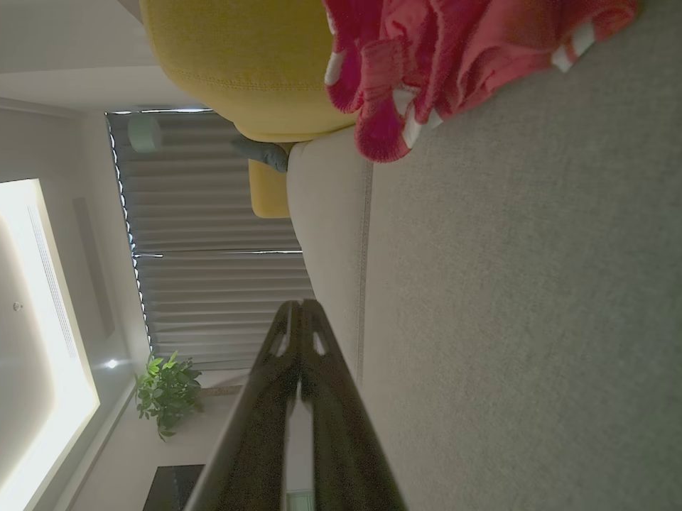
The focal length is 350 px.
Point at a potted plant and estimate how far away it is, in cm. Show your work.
Location: (169, 387)
Edge pixels: (140, 416), (194, 369)
Size in pixels = sqrt((194 - 140)^2 + (416 - 369)^2) = 72 px
Physical size ≈ 71.5 cm
Distance from the camera = focal length * physical size / size in pixels = 350 * 71.5 / 72 = 347.6 cm
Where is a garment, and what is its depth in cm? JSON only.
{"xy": [428, 54], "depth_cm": 13.9}
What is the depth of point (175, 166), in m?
3.61
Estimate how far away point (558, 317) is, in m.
0.14
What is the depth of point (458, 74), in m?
0.14
